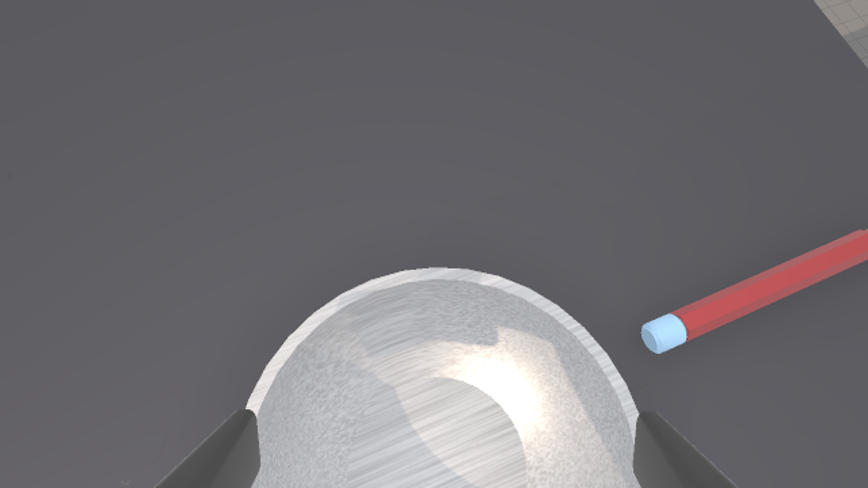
Aligning the fingers with the pencil located at (754, 292), as seen in the wrist camera, takes a vertical move of 12mm up.
Aligning the fingers with the spot at pixel (817, 212), as seen in the wrist camera, takes a vertical move of 31mm up.
Aligning the fingers with the spot at pixel (229, 166), as seen in the wrist camera, takes a vertical move of 46mm up.
From the end effector fingertips to the bowl located at (442, 392) it is 43mm.
